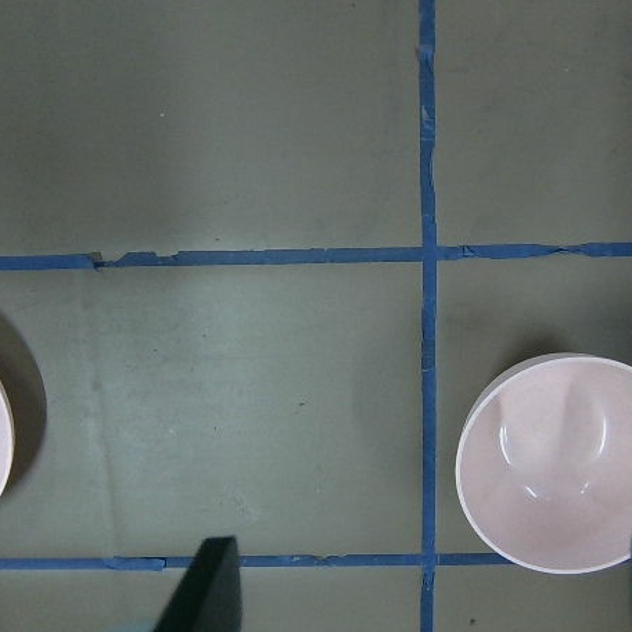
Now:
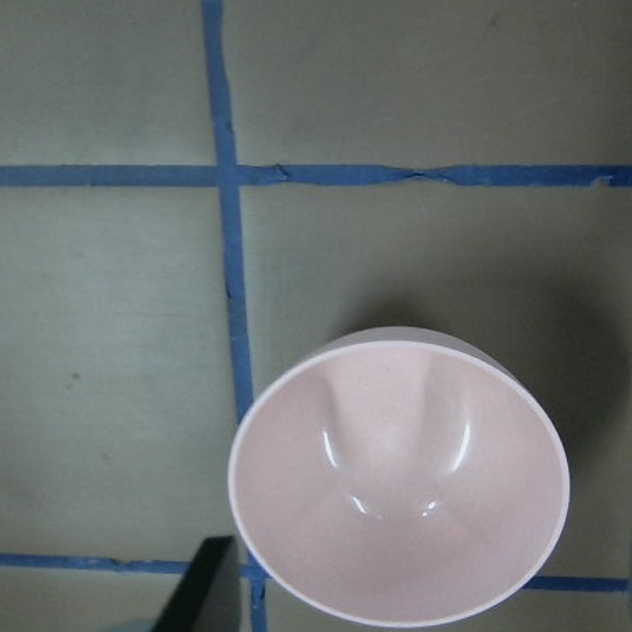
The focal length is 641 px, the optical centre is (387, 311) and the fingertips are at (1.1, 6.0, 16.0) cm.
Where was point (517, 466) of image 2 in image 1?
out of view
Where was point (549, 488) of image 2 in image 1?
out of view
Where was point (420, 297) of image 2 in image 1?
[562, 335]
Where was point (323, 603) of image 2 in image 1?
[511, 557]
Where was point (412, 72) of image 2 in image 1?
[559, 183]
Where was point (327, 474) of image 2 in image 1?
[498, 470]
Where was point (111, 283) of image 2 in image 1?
[337, 332]
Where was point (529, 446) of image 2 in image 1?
out of view
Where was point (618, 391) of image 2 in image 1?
out of view
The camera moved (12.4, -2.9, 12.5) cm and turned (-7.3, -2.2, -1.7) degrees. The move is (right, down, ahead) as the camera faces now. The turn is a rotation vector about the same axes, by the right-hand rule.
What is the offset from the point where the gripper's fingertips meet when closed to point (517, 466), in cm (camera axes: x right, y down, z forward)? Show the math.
Match in image 1: out of view, so can't triangulate
Depth ≈ 31.2 cm
Right of the camera = (x - centre x) · depth / focal length = (517 - 387) · 31.2 / 641 = 6.3 cm
Down from the camera = (y - centre y) · depth / focal length = (466 - 311) · 31.2 / 641 = 7.5 cm
From the fingertips = (right, down, depth) - fingertips = (6.3, 7.5, 31.2) - (1.1, 6.0, 16.0) = (5.2, 1.5, 15.2) cm
Would the fingertips close on that exact spot? no
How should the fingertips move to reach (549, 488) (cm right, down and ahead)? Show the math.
Match in image 1: out of view, so can't triangulate
Depth ≈ 28.6 cm
Right of the camera = (x - centre x) · depth / focal length = (549 - 387) · 28.6 / 641 = 7.2 cm
Down from the camera = (y - centre y) · depth / focal length = (488 - 311) · 28.6 / 641 = 7.9 cm
From the fingertips = (right, down, depth) - fingertips = (7.2, 7.9, 28.6) - (1.1, 6.0, 16.0) = (6.1, 1.9, 12.6) cm
Would the fingertips close on that exact spot? no
